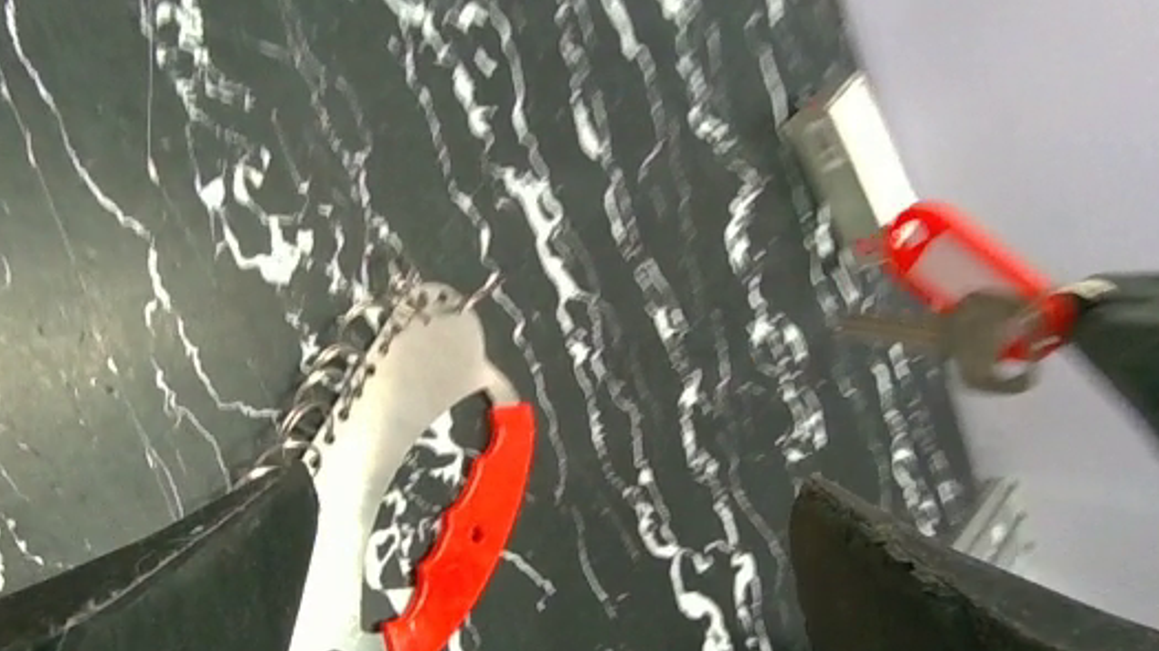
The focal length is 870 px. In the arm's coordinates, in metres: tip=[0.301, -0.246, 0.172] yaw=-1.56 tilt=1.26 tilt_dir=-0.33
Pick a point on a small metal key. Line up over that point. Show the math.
Small metal key: at (979, 325)
Where the gripper would land: (177, 536)
Offset right in the picture ≈ 0.105 m
Offset up in the picture ≈ 0.046 m
Picture right, in the arm's axes = (cos(yaw), sin(yaw)) = (cos(-1.56), sin(-1.56)) = (0.011, -1.000)
Picture up, in the arm's axes = (-sin(yaw), cos(yaw)) = (1.000, 0.011)
Move = offset right · picture right + offset up · picture up = 0.105 · (0.011, -1.000) + 0.046 · (1.000, 0.011) = (0.047, -0.104) m
New position = tip + move = (0.301, -0.246) + (0.047, -0.104) = (0.348, -0.350) m
Distance to move = √(0.047² + (-0.104)²) = 0.114 m
Lined up before the move (within 0.02 m)? 0.114 ≥ 0.02, so no
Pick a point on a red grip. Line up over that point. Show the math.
Red grip: at (477, 524)
Where the gripper would land: (177, 536)
Offset right in the picture ≈ 0.110 m
Offset up in the picture ≈ 0.011 m
Picture right, in the arm's axes = (cos(yaw), sin(yaw)) = (cos(-1.56), sin(-1.56)) = (0.011, -1.000)
Picture up, in the arm's axes = (-sin(yaw), cos(yaw)) = (1.000, 0.011)
Move = offset right · picture right + offset up · picture up = 0.110 · (0.011, -1.000) + 0.011 · (1.000, 0.011) = (0.012, -0.110) m
New position = tip + move = (0.301, -0.246) + (0.012, -0.110) = (0.313, -0.356) m
Distance to move = √(0.012² + (-0.110)²) = 0.111 m
Lined up before the move (within 0.02 m)? 0.111 ≥ 0.02, so no
